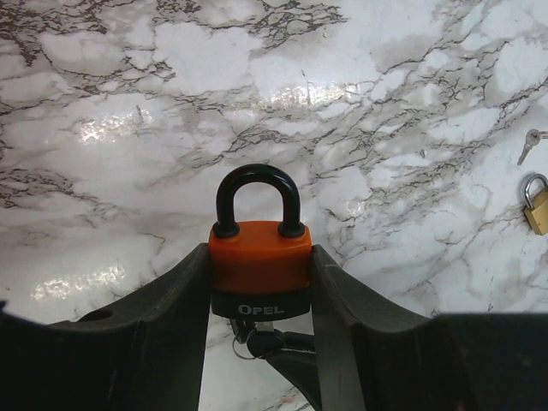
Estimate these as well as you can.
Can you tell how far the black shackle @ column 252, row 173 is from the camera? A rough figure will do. 13 cm.
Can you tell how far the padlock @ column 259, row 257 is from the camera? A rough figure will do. 13 cm.
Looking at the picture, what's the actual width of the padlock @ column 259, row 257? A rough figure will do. 4 cm.
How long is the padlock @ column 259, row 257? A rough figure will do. 6 cm.
